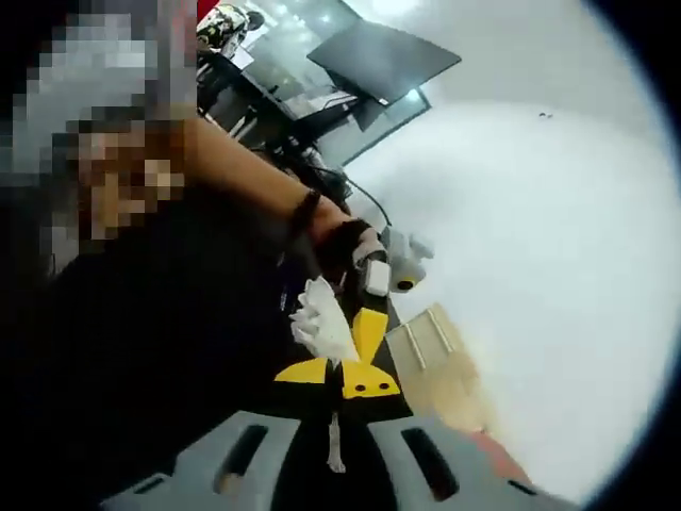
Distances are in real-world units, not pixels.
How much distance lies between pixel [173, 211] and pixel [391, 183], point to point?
It comes to 149 centimeters.
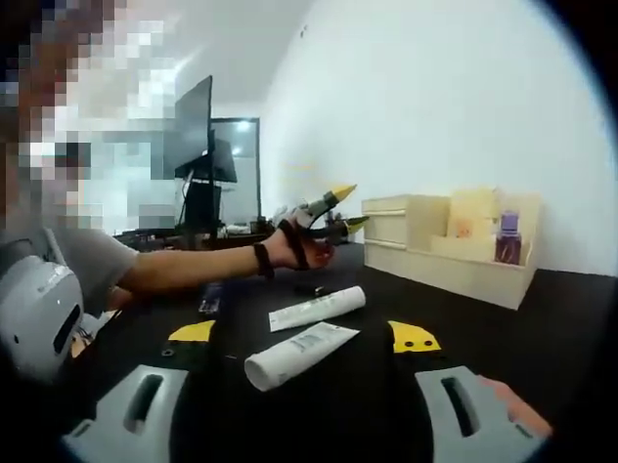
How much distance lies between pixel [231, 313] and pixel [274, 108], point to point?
It comes to 208 centimeters.
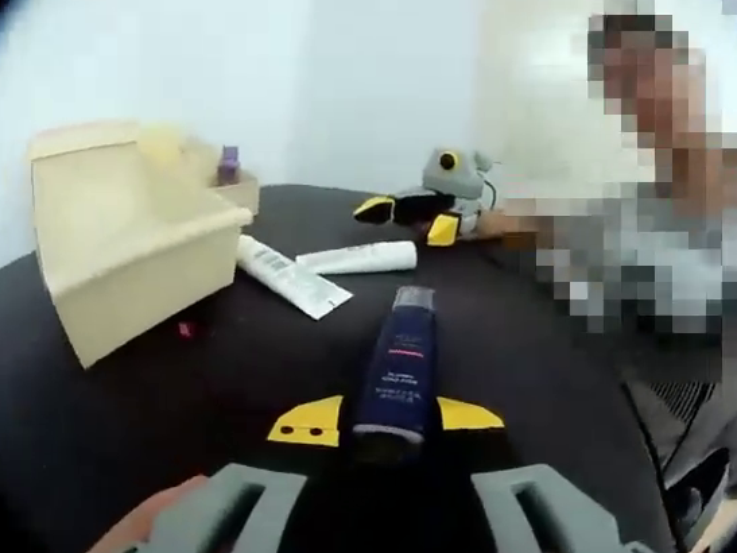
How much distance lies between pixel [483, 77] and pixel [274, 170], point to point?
It comes to 63 centimeters.
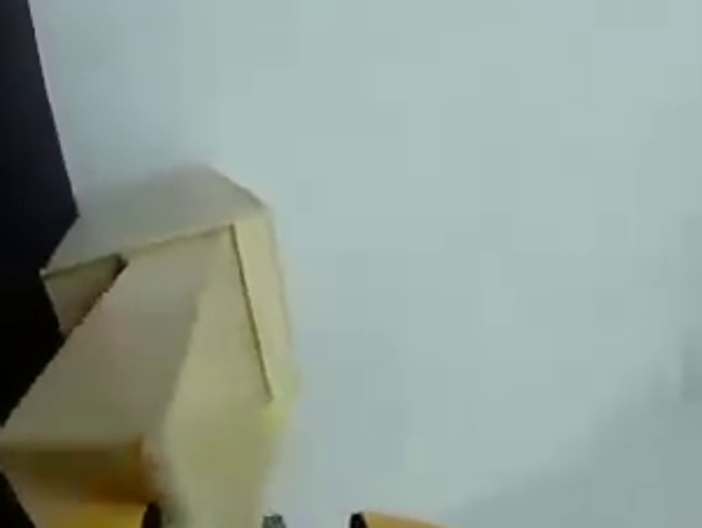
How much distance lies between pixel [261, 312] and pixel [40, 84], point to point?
It comes to 30 centimeters.
